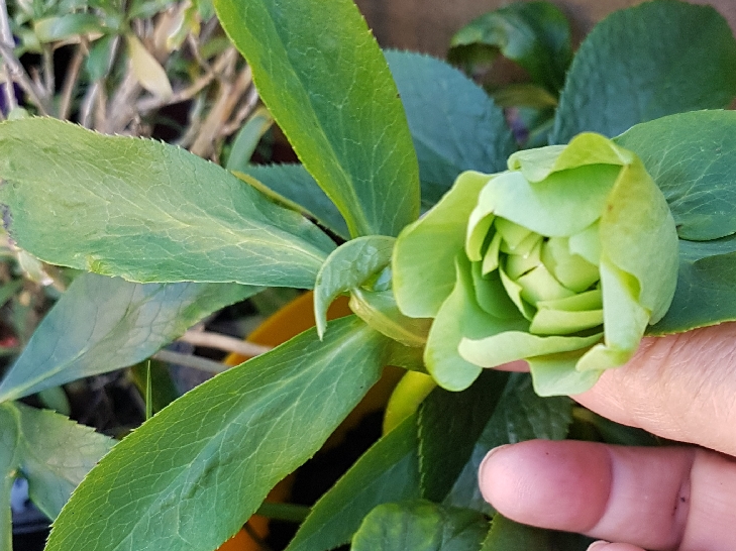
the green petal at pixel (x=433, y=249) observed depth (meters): 0.243
